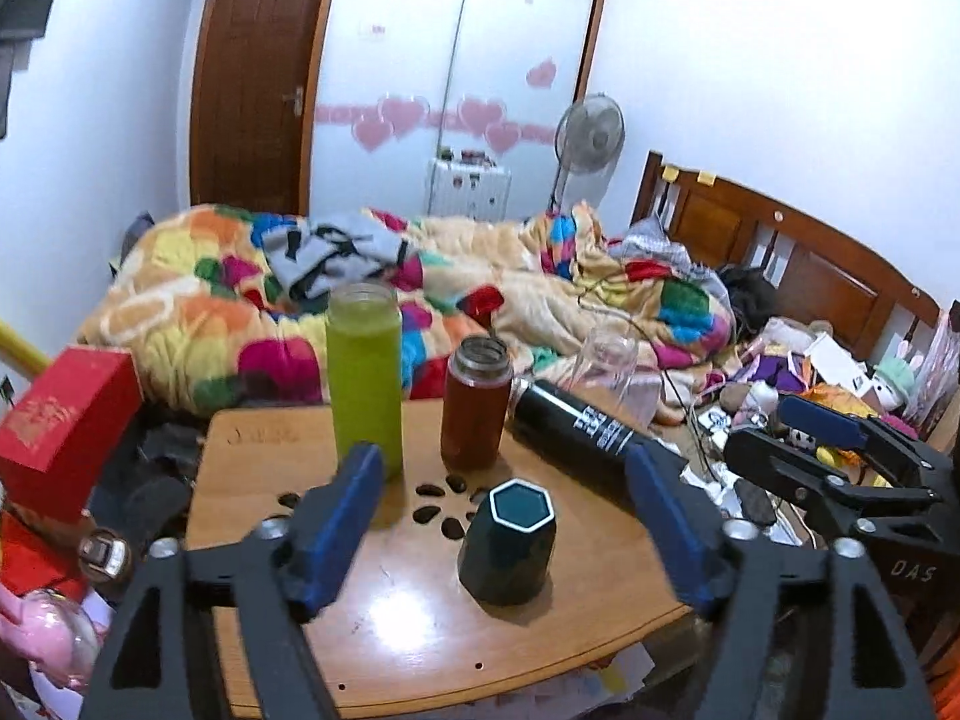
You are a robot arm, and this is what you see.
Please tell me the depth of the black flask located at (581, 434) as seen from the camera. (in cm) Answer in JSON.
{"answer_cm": 40.0}
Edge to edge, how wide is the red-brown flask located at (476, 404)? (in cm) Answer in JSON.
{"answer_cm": 5.8}
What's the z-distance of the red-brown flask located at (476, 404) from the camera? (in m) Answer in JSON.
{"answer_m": 0.358}
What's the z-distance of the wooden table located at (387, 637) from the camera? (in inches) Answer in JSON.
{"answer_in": 9.1}
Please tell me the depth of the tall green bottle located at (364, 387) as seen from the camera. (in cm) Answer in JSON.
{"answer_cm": 30.6}
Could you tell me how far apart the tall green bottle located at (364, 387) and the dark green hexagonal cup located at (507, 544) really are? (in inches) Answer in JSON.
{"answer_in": 6.3}
